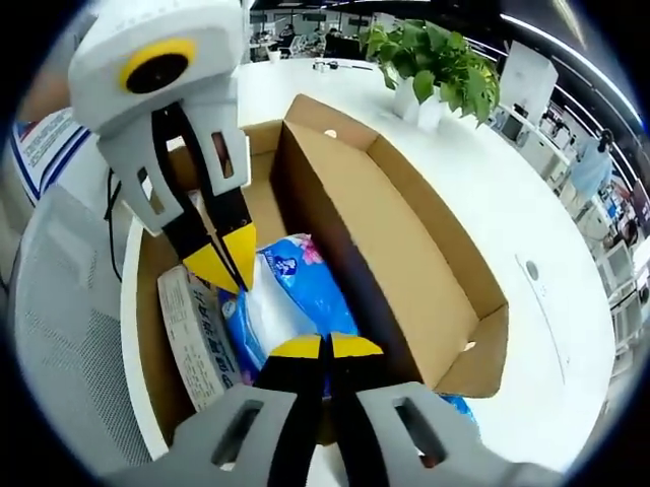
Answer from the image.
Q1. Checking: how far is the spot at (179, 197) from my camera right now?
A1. 9.3 cm from the camera.

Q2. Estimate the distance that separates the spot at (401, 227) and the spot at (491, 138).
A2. It comes to 73.2 cm.

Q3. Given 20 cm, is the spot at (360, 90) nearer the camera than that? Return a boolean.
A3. False

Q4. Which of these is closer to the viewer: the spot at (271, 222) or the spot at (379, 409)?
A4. That's the spot at (379, 409).

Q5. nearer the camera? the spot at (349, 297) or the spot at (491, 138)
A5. The spot at (349, 297) is closer to the camera.

